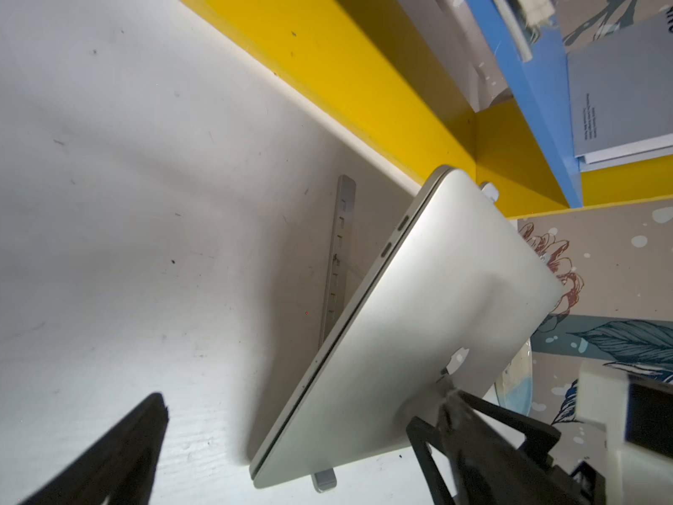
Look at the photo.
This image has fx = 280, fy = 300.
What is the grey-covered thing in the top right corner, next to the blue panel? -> A book
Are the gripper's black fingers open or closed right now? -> Open
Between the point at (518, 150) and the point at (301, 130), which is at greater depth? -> point at (518, 150)
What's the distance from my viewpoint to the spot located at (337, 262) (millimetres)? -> 267
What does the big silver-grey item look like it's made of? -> Smooth metal, probably aluminium
